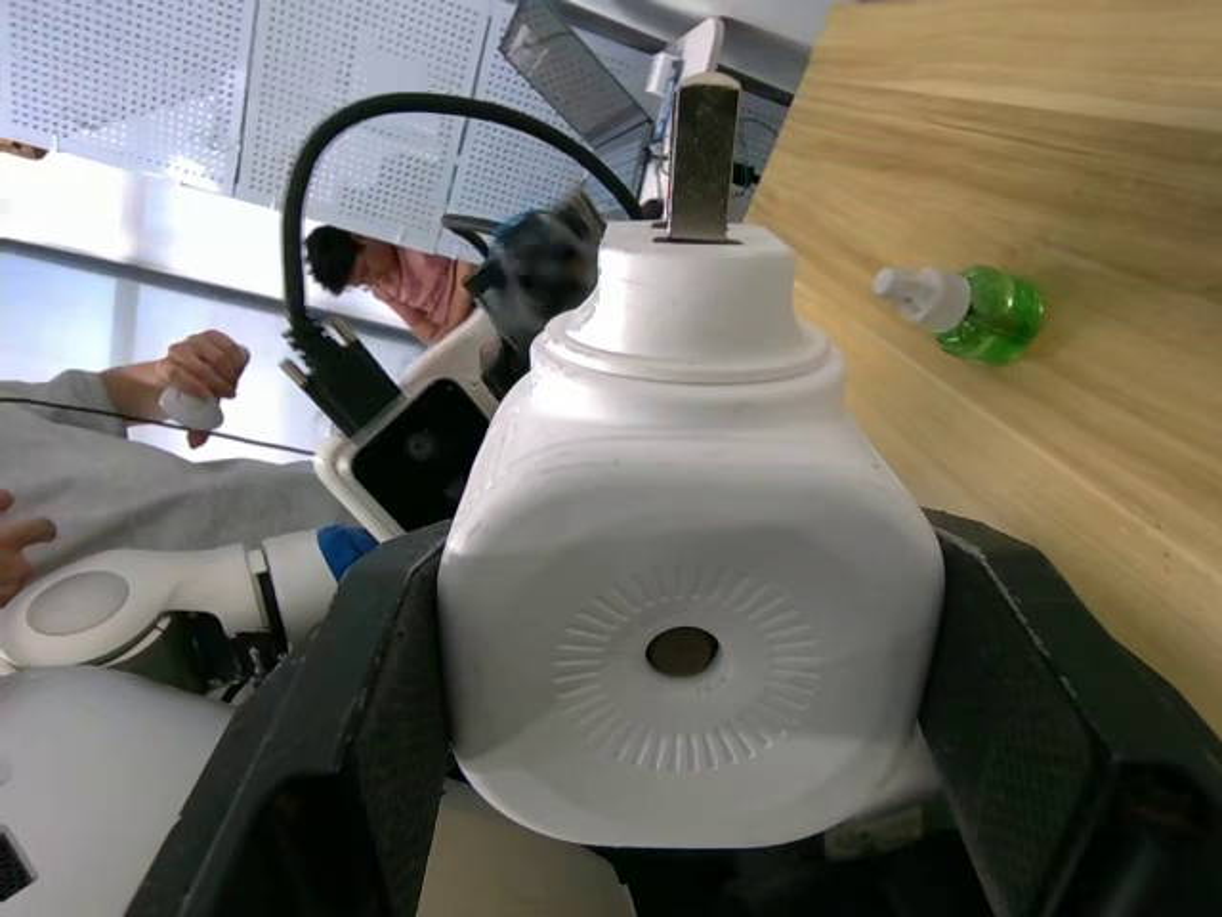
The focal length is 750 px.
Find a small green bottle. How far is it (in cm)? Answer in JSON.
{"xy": [982, 314], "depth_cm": 34.5}
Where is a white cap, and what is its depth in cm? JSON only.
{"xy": [936, 297], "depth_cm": 33.8}
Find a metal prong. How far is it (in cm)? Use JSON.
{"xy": [707, 113], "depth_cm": 7.7}
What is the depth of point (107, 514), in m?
0.68
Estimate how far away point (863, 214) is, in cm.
49.6
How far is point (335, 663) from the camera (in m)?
0.07
